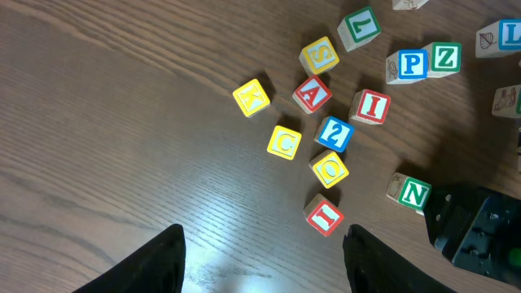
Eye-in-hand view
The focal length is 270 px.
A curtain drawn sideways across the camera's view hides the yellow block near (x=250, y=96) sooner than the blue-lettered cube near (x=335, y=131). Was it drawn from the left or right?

Left.

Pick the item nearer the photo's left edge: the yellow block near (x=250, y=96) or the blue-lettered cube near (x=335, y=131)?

The yellow block.

